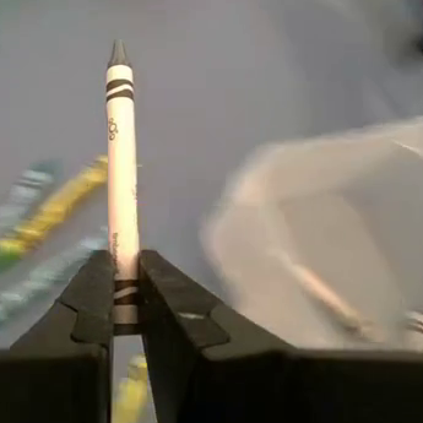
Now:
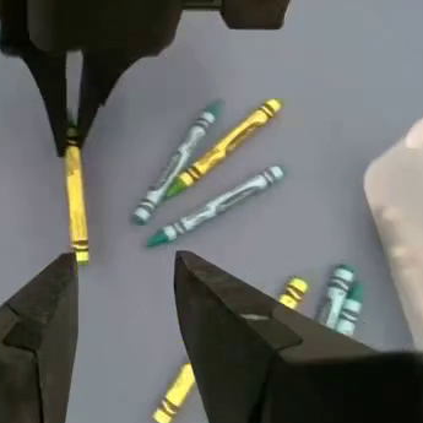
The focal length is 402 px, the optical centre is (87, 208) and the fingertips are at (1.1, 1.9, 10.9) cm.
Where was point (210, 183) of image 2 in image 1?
[45, 251]
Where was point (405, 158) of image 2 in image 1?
[243, 215]
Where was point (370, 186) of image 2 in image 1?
[218, 243]
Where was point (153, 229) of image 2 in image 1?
out of view
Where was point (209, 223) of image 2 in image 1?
[42, 297]
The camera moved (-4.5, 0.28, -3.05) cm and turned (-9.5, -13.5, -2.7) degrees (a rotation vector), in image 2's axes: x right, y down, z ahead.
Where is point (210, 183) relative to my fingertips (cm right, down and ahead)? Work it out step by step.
Same point in image 1: (45, 251)
Lens distortion: small
With the camera's turn undone = (45, 251) rotated by (9.5, 13.5, 2.7) degrees = (140, 184)
Disparity in x = 140 - 210 = -70 px
Pixels from centre = 140 - 87 = 53 px
Depth = (focal length * move right - pixels from centre * move ahead) / disparity = (402 * (-4.5) - 53 * (-3.05)) / (-70) = (-1809 - (-161.65)) / (-70) = -1647.35 / (-70) = 23.5 cm
Right of the camera = (x - centre x) * depth / focal length = (210 - 87) * 23.5 / 402 = 7.2 cm
Down from the camera = (y - centre y) * depth / focal length = (183 - 208) * 23.5 / 402 = -1.5 cm
Offset = (right, down, depth) - fingertips = (7.2, -1.5, 23.5) - (1.1, 1.9, 10.9) = (6.1, -3.4, 12.6) cm
Between the fingers? no
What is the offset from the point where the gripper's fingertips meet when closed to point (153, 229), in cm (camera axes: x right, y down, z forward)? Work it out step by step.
Same point in image 1: out of view, so can't triangulate
Depth ~ 23.1 cm
Right of the camera = (x - centre x) * depth / focal length = (153 - 87) * 23.1 / 402 = 3.8 cm
Down from the camera = (y - centre y) * depth / focal length = (229 - 208) * 23.1 / 402 = 1.2 cm
Offset = (right, down, depth) - fingertips = (3.8, 1.2, 23.1) - (1.1, 1.9, 10.9) = (2.7, -0.7, 12.2) cm
Between the fingers? no
